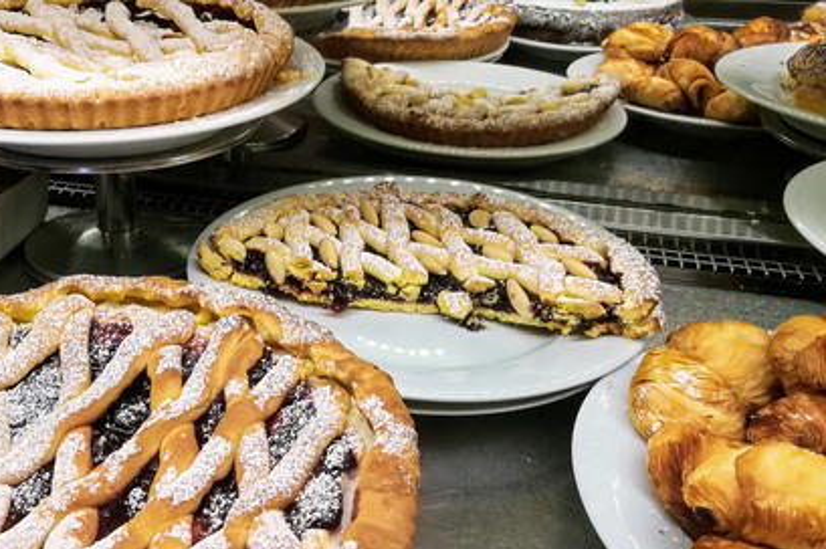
### Distance of the lattice jam tart at (441, 259) from camera < 42 centimetres? Reply YES or NO.
NO.

### camera to the spot at (465, 132) distance pls
Report lengths in centimetres. A rough figure will do.
Approximately 88 centimetres.

### Say the depth of the spot at (647, 231). Report lengths in centimetres. A rough figure will do.
Approximately 82 centimetres.

